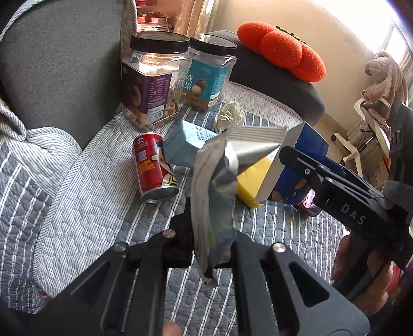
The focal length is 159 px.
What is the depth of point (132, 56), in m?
0.182
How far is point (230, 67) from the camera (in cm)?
26.6
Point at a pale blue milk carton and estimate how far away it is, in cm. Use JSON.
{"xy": [184, 147], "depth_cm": 17.5}
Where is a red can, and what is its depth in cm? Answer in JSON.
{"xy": [154, 168], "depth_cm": 18.5}
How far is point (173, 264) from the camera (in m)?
0.066
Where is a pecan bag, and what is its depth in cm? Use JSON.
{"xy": [213, 196], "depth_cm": 6.2}
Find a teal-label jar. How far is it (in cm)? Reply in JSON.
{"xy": [209, 72], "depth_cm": 25.1}
